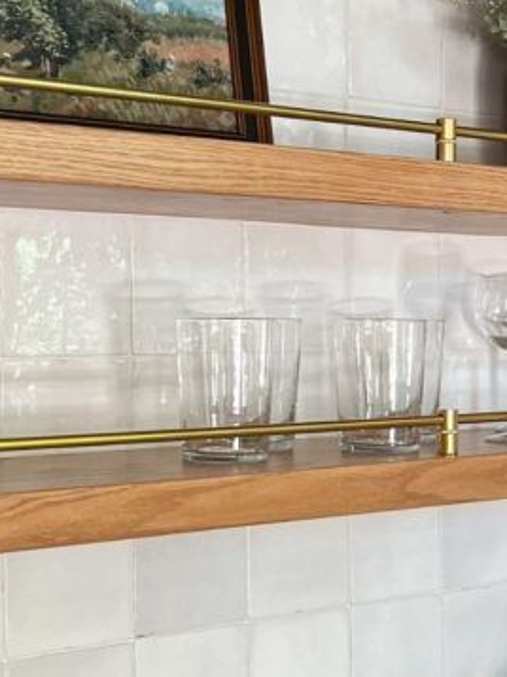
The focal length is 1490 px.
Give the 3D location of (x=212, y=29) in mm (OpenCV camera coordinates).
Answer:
(-36, -277, 1344)

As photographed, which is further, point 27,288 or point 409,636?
point 409,636

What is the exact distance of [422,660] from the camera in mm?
1550

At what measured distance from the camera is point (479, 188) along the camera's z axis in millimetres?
1282

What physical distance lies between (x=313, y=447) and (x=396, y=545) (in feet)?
0.77

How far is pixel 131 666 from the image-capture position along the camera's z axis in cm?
135

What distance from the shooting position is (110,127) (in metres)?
1.27

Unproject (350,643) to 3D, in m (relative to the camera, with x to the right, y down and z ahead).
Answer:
(0.10, 0.31, 1.49)

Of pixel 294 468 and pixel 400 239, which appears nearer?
pixel 294 468

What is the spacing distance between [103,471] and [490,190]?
16.6 inches

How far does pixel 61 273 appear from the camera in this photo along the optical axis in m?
1.30

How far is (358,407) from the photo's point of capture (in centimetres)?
131

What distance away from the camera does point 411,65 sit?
1542 mm

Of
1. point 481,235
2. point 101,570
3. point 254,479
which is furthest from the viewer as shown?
point 481,235

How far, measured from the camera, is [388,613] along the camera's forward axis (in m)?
1.52

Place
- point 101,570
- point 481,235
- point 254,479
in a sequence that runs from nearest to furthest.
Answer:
point 254,479 < point 101,570 < point 481,235

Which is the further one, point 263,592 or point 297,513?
point 263,592

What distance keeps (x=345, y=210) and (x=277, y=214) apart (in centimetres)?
7

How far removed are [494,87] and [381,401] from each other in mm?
478

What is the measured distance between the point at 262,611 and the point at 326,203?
1.43ft

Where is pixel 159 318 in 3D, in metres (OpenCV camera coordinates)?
(-0.08, -0.02, 1.36)

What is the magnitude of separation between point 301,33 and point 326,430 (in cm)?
48

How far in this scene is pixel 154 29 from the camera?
131cm
